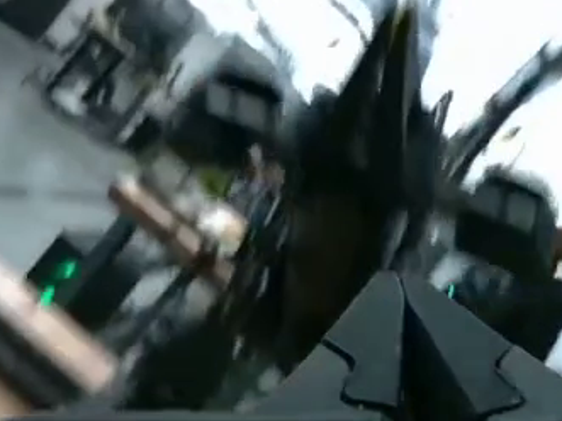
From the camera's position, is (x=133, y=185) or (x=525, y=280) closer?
(x=525, y=280)

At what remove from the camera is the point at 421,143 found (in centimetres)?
25.4

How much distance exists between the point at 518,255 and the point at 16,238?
3096 millimetres

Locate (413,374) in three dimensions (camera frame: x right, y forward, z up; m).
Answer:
(0.021, 0.086, -0.026)

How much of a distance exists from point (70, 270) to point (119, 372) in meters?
1.289

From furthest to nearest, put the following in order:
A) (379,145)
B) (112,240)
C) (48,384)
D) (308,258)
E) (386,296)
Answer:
1. (112,240)
2. (48,384)
3. (308,258)
4. (379,145)
5. (386,296)

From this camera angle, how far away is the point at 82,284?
6.019 ft

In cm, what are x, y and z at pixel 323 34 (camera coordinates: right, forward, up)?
(39.3, 493.8, 158.5)

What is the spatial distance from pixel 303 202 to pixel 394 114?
62 millimetres

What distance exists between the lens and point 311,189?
0.844ft

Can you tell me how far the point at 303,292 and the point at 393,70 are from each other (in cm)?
12.4

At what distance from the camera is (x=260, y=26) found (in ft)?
16.392

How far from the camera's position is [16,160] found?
390.0cm

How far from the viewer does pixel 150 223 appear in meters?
1.633

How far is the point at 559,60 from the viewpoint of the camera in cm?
222.0

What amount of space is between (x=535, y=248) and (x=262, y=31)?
5.042m

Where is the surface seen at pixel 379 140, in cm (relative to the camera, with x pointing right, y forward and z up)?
(4.3, 23.6, 3.1)

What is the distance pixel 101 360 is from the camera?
74.9 cm

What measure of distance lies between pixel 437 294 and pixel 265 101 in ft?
0.738

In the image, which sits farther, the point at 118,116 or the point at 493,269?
the point at 118,116

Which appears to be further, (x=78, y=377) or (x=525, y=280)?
(x=78, y=377)

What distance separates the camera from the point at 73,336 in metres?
0.755

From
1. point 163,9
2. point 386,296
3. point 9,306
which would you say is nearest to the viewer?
point 386,296
